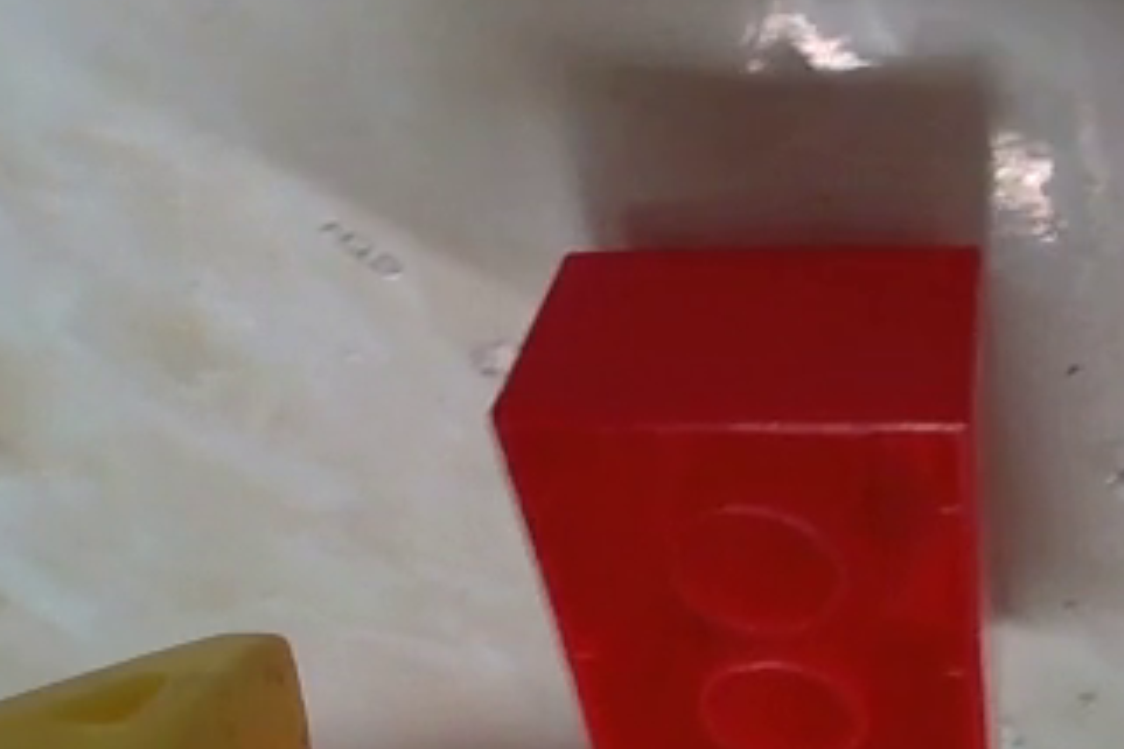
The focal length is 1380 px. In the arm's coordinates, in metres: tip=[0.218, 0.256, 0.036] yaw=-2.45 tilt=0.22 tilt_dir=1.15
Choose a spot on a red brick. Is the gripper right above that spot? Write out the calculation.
Red brick: at (761, 558)
Spot straight below the gripper: (774, 621)
Error right in the image ≈ -0.001 m
Error up in the image ≈ 0.006 m
Image right, in the arm's axes = (cos(yaw), sin(yaw)) = (cos(-2.45), sin(-2.45)) = (-0.770, -0.638)
Image up, in the arm's axes = (-sin(yaw), cos(yaw)) = (0.638, -0.770)
Move = error right × image right + error up × image up = -0.001 × (-0.770, -0.638) + 0.006 × (0.638, -0.770) = (0.005, -0.004) m
New position = tip + move = (0.218, 0.256) + (0.005, -0.004) = (0.223, 0.252) m
Distance to move = √(0.005² + (-0.004)²) = 0.006 m
Lined up (within 0.02 m)? 0.006 < 0.02, so yes
